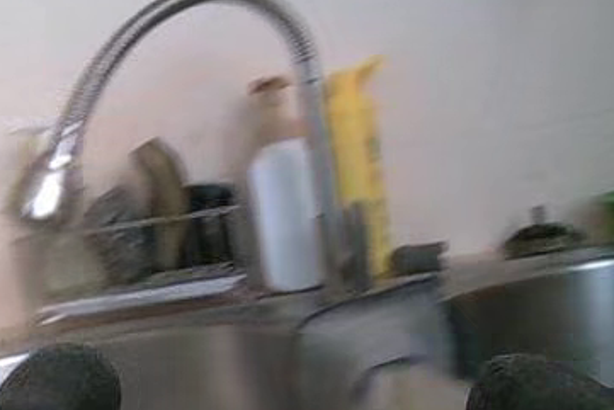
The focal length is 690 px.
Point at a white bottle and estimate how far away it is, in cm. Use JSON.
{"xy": [278, 177], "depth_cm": 60.0}
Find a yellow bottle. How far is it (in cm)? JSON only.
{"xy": [351, 109], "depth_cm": 60.9}
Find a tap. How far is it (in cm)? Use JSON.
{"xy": [48, 191], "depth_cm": 41.3}
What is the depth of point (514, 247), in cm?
64.3
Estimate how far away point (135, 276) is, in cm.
62.1
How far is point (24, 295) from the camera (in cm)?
67.4
